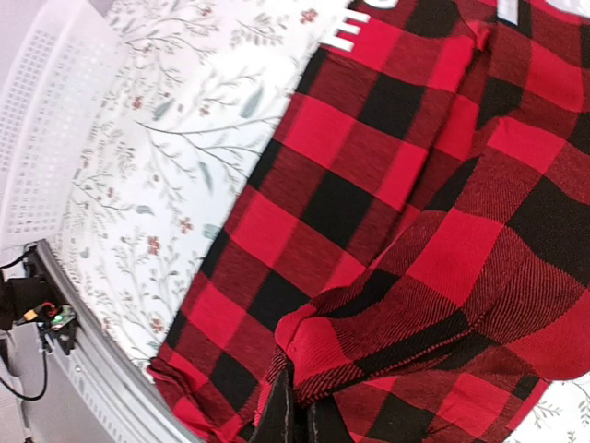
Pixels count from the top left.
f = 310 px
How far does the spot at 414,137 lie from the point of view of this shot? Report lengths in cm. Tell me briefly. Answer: From the viewpoint of this photo, the spot at 414,137 is 18.0 cm away.
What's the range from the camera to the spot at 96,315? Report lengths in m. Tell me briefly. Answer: The estimated depth of the spot at 96,315 from the camera is 0.313 m.
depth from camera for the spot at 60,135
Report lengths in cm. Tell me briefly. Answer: Measured from the camera, the spot at 60,135 is 29.1 cm away.
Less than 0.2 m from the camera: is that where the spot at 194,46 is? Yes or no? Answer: no
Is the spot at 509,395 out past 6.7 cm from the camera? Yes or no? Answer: yes
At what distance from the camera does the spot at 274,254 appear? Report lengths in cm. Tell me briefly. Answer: Seen from the camera, the spot at 274,254 lies at a depth of 21.4 cm.
